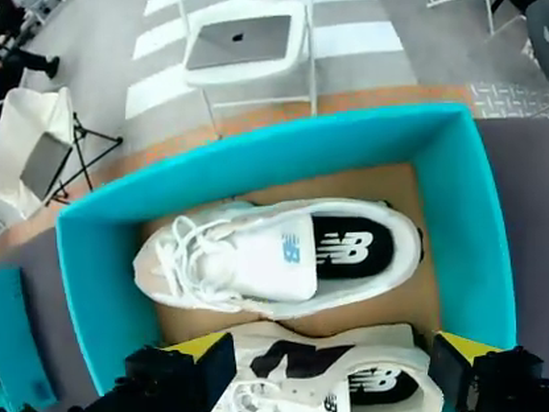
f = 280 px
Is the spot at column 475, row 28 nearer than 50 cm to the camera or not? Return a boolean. false
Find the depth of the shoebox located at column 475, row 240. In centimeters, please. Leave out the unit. 17.8
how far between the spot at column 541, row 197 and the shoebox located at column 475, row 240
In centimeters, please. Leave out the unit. 23.4
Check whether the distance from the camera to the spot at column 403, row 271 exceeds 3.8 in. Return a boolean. true
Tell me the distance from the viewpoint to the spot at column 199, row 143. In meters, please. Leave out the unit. 1.209
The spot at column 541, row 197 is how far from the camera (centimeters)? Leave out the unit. 25.9
